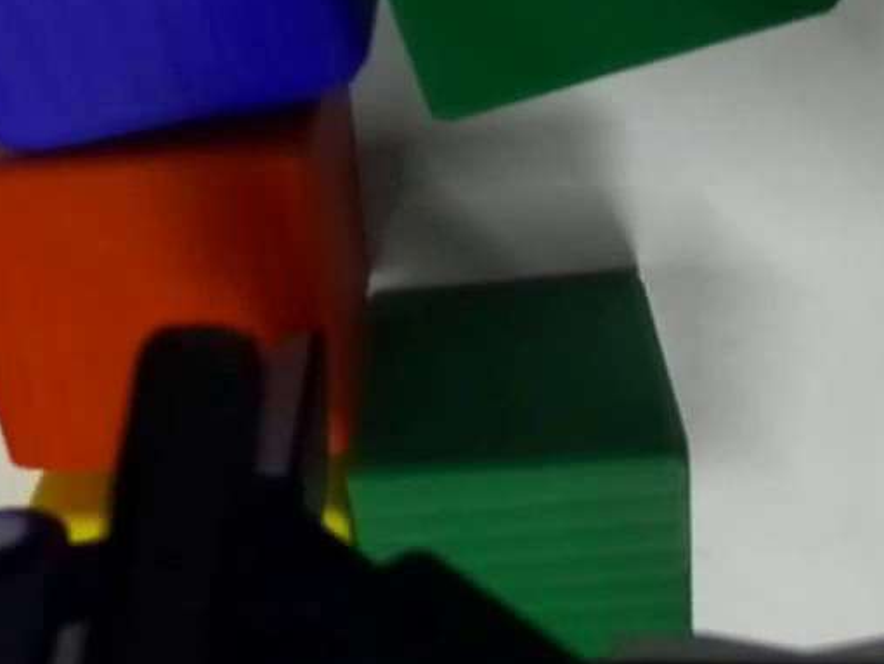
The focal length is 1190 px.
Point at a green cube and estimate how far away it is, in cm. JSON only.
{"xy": [520, 437], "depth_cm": 17.6}
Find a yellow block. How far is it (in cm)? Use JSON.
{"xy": [80, 489], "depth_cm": 18.2}
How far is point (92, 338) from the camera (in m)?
0.162
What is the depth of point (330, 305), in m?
0.165
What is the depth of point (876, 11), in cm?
18.8
